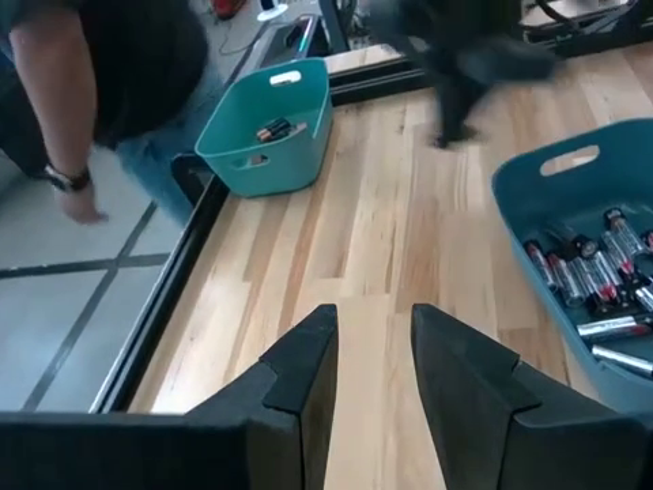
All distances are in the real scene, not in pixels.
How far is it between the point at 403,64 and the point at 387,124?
0.445 ft

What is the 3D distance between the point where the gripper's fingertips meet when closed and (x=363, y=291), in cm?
29.0

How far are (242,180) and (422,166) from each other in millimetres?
210

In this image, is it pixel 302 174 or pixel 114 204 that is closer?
pixel 302 174

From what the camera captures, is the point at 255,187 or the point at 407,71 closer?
the point at 255,187

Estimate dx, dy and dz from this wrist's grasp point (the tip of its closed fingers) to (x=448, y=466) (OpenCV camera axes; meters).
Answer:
(0.009, 0.022, -0.027)

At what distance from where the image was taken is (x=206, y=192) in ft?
1.868

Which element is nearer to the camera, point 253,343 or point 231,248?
point 253,343

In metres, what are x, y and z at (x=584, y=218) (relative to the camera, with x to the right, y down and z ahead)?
(0.217, -0.022, 0.362)

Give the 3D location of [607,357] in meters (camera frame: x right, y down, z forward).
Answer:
(0.182, 0.073, 0.277)

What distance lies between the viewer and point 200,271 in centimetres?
49.3

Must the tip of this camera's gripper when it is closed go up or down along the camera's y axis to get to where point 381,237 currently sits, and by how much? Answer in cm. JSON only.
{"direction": "up", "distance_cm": 2.7}

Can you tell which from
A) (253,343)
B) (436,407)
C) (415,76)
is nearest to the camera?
(436,407)

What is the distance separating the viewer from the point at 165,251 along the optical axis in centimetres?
212.6

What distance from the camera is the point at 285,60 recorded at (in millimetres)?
1722

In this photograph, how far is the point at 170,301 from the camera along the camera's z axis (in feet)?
1.528

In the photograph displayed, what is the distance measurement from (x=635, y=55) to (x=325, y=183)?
1.307ft

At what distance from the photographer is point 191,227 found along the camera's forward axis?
533 millimetres

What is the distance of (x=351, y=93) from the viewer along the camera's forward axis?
64.2 centimetres

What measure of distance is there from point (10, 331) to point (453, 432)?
8.301 ft

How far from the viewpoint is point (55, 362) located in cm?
183.4

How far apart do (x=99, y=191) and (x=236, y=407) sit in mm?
3094

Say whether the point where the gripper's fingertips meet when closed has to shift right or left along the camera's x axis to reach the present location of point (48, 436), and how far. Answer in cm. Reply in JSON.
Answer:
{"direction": "left", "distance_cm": 3.6}

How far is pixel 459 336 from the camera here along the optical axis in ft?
0.277

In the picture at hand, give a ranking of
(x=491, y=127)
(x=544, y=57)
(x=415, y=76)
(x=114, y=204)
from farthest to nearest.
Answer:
1. (x=114, y=204)
2. (x=415, y=76)
3. (x=491, y=127)
4. (x=544, y=57)

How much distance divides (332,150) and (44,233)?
2.653 metres

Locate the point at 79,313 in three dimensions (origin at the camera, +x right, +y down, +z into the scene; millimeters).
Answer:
(-1110, 309, 2004)
